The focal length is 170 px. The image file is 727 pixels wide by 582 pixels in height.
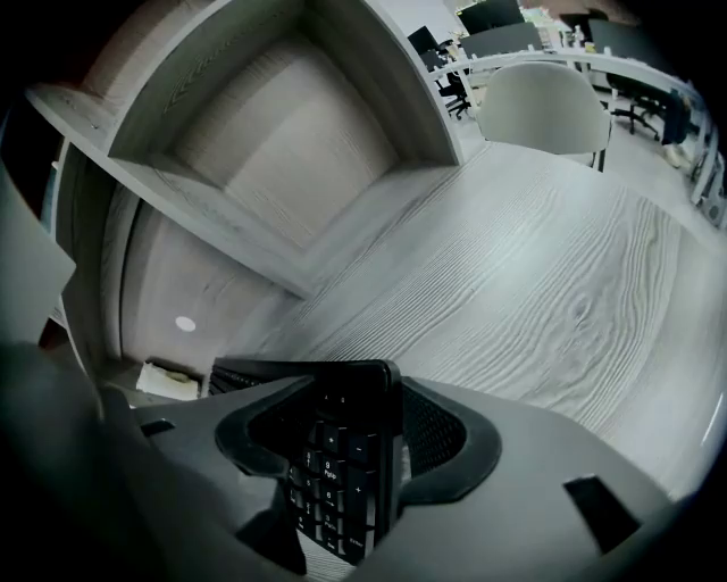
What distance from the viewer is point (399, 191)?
21.2cm

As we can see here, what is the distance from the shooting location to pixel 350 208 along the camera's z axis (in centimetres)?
27.0

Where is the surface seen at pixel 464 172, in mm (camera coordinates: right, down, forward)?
(119, -138, 159)

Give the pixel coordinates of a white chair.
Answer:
(540, 108)

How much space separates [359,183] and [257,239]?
188 mm

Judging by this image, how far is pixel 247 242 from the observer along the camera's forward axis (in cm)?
17.1

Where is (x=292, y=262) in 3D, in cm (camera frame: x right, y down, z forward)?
(-10.5, -4.5, 25.2)

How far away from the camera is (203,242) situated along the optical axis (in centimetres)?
22.4

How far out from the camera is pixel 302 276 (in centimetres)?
23.0

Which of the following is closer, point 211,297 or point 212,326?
point 211,297

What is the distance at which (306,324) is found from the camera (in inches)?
7.85

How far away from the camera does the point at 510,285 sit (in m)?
0.093

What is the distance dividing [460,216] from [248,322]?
1.333ft

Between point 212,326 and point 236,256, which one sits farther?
point 212,326

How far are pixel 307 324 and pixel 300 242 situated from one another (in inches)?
6.53

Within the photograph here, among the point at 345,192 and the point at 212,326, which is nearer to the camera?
the point at 345,192

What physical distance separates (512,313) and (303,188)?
0.296 metres

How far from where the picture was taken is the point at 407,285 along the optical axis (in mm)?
142
